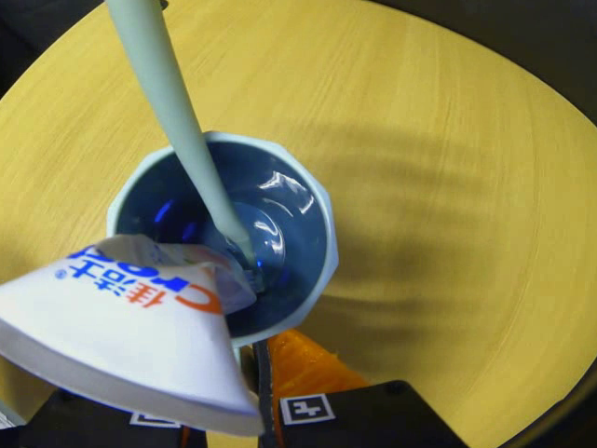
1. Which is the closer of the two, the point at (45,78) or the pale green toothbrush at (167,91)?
pale green toothbrush at (167,91)
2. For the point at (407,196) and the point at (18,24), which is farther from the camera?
point at (18,24)
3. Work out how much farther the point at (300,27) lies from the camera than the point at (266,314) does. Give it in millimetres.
155
